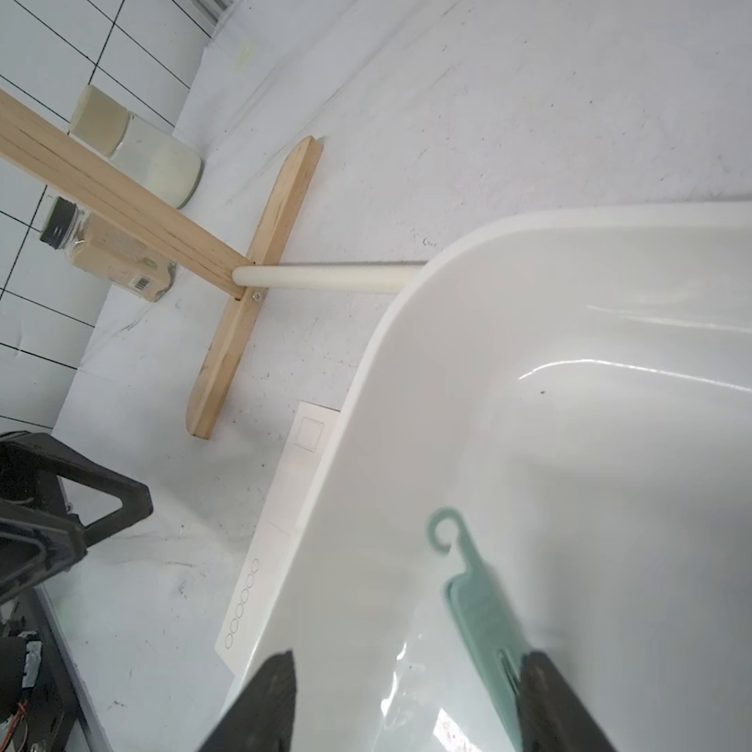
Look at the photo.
How much space is there between your fingertips and the teal clothespin?
Answer: About 75 mm.
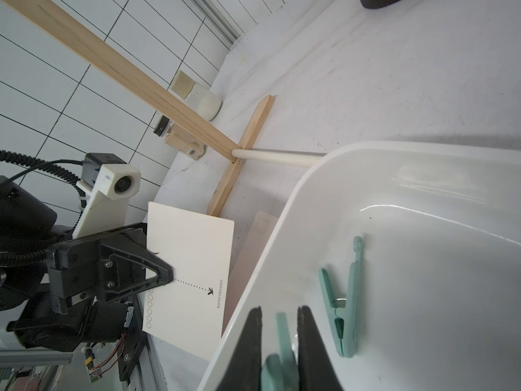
How much space is there between your fingertips and the teal clothespin @ x=342, y=308?
Answer: About 81 mm.
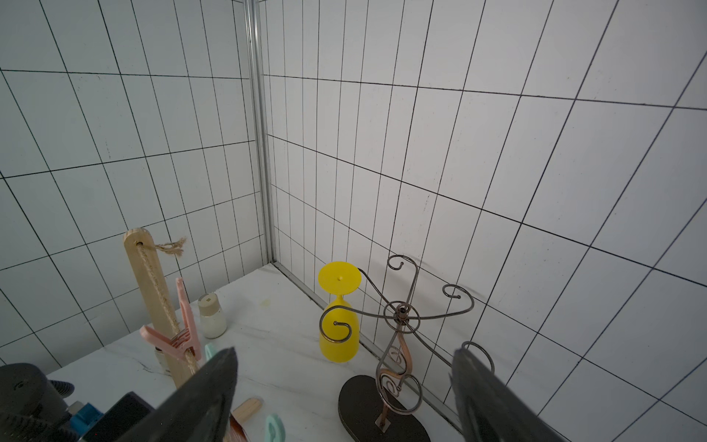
How much space is there between your fingertips and the pink clothespin?
Answer: About 179 mm.
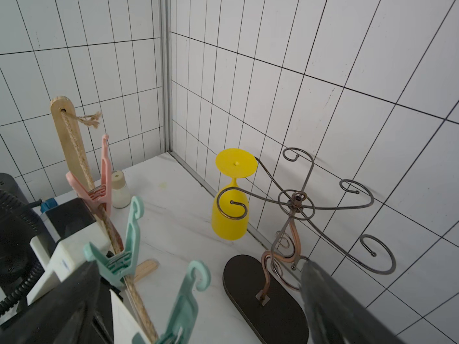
How much space is there between your fingertips and the pink clothespin?
Answer: About 134 mm.
